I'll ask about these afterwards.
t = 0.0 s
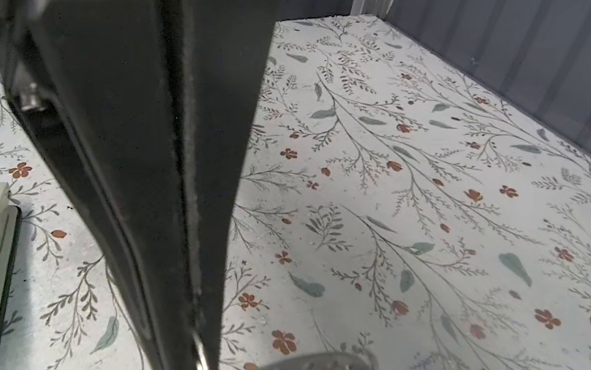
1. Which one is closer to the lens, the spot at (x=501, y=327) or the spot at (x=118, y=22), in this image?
The spot at (x=118, y=22), it seems.
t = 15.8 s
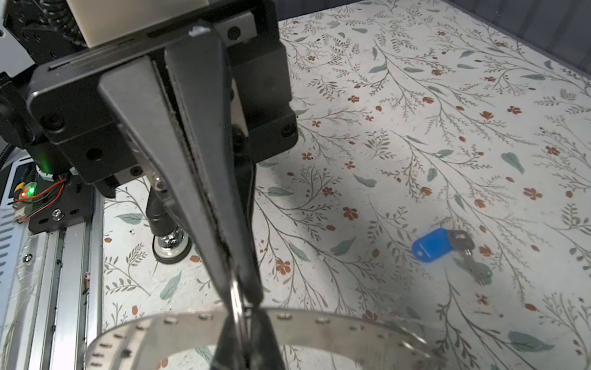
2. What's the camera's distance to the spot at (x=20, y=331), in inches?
I'd say 11.5 in.
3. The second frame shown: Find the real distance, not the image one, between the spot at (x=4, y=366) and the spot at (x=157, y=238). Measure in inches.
My estimate is 6.3 in.
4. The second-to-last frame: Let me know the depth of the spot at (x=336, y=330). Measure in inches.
I'd say 13.6 in.
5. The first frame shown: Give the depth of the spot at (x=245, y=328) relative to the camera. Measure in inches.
Looks like 12.9 in.
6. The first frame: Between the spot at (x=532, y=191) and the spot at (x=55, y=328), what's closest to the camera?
It looks like the spot at (x=55, y=328) is nearer.
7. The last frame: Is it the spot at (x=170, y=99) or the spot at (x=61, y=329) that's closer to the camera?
The spot at (x=170, y=99) is closer to the camera.
